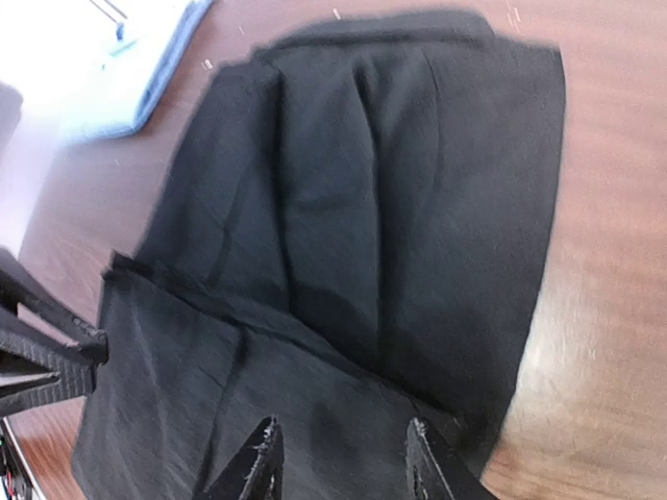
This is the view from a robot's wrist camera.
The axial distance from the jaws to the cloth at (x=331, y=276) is 3 inches.
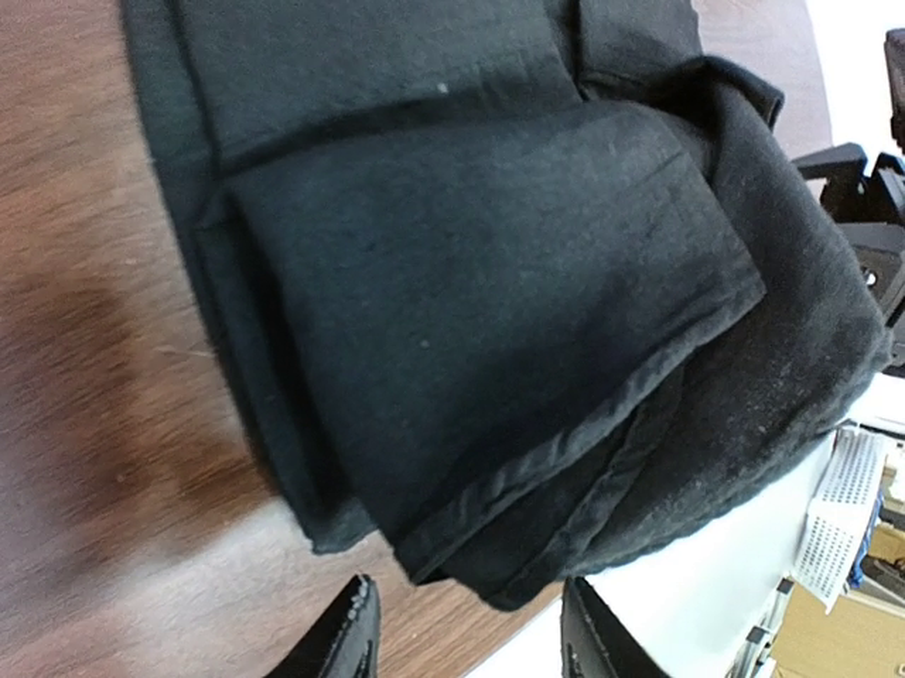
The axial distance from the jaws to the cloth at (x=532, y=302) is 1 inch.
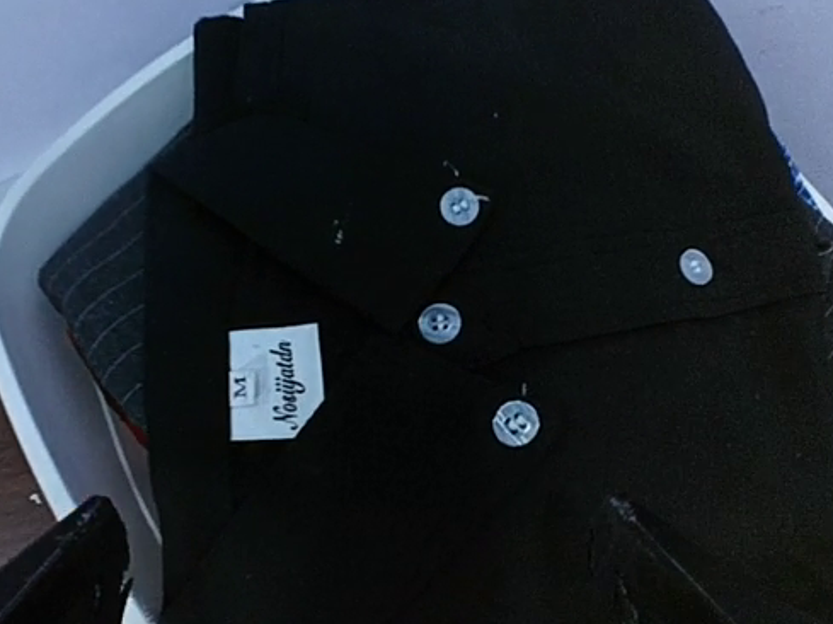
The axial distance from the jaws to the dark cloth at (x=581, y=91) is 5 inches.
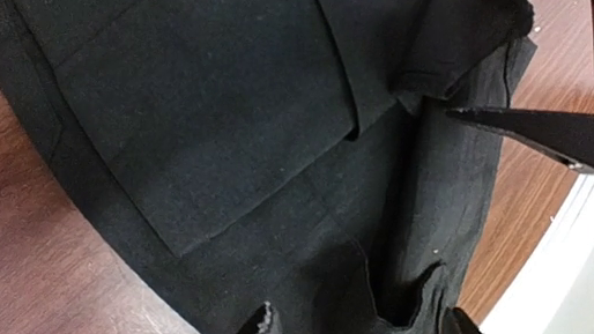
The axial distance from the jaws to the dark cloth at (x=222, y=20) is 3 inches.
